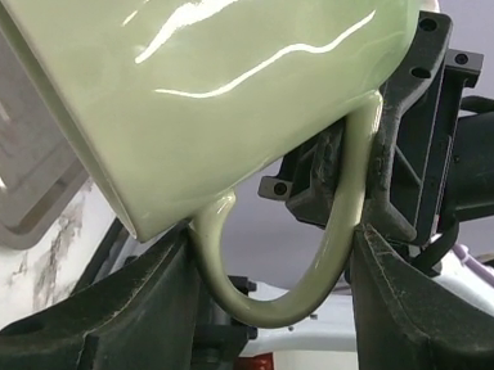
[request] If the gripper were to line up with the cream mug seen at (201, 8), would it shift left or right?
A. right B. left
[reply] B
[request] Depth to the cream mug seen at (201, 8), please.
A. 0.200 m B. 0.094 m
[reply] B
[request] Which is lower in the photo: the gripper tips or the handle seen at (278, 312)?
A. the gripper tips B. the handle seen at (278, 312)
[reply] B
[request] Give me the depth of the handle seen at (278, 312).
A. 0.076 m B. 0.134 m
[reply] B
